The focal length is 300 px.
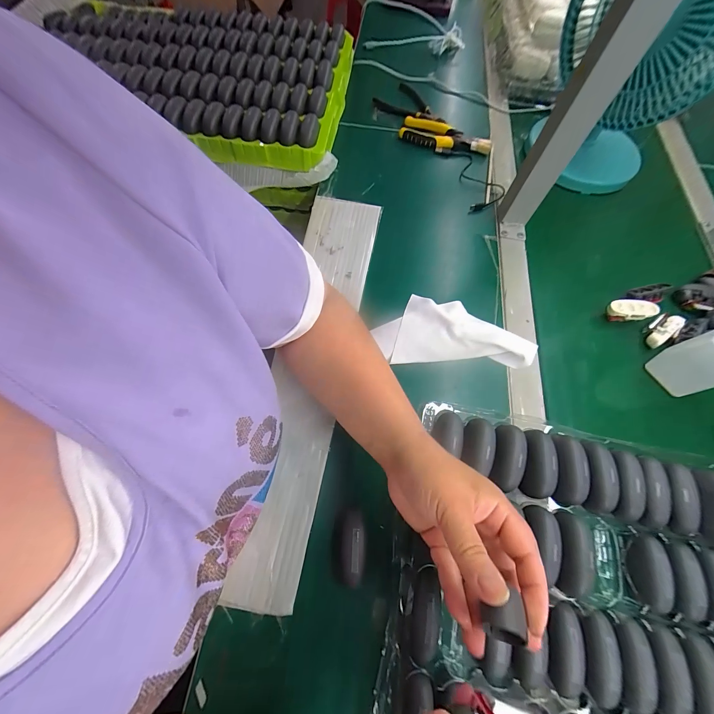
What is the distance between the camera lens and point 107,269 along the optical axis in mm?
138

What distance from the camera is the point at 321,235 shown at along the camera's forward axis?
0.466 meters

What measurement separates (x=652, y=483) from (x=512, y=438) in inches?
5.57

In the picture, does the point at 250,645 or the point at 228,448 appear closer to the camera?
the point at 228,448

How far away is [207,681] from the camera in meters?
0.267

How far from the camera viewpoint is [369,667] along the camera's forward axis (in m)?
0.271

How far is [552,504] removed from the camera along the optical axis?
1.025 feet

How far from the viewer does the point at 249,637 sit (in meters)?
0.278

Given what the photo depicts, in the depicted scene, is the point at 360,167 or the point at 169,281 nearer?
the point at 169,281

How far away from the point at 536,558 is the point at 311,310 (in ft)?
0.856

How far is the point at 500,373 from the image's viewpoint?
15.24 inches

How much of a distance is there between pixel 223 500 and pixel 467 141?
2.173 feet

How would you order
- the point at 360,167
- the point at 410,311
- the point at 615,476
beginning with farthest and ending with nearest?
the point at 360,167, the point at 410,311, the point at 615,476

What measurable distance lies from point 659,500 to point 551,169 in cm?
41.0

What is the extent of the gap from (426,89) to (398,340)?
58.6 centimetres

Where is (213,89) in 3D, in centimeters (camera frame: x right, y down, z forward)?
(-23.6, -44.1, 49.6)

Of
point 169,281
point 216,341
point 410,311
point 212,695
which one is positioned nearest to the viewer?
point 169,281

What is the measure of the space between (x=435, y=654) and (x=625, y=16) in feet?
1.942

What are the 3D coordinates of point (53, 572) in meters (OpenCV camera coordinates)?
(-0.159, 0.112, 0.157)

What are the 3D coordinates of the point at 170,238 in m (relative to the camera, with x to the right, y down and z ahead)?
(-0.093, -0.059, 0.151)

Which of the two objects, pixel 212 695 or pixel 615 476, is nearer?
pixel 212 695

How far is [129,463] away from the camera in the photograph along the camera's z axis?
6.55 inches

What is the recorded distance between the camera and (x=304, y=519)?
0.316 meters
